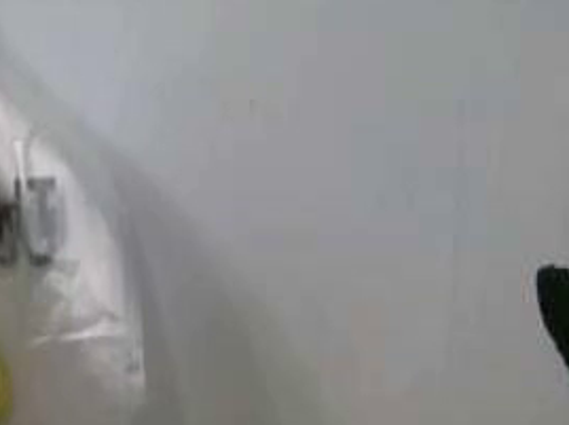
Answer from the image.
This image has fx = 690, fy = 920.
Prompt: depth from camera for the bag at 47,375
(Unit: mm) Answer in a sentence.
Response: The camera sees the bag at 47,375 at a depth of 438 millimetres.

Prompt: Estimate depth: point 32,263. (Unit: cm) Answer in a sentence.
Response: The distance between the lens and point 32,263 is 43 centimetres.

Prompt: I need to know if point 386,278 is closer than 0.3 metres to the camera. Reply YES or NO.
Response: NO

